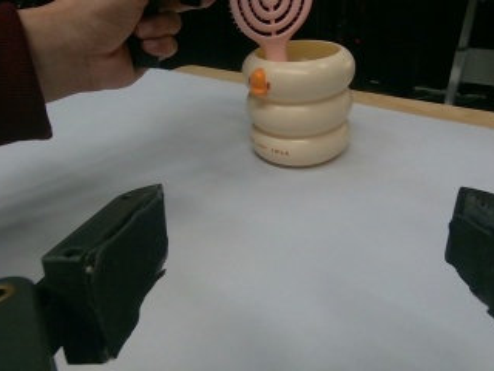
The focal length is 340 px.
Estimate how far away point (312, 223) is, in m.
0.260
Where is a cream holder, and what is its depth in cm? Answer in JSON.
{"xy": [298, 102], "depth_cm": 28.8}
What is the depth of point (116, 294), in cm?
7.0
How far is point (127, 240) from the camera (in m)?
0.073
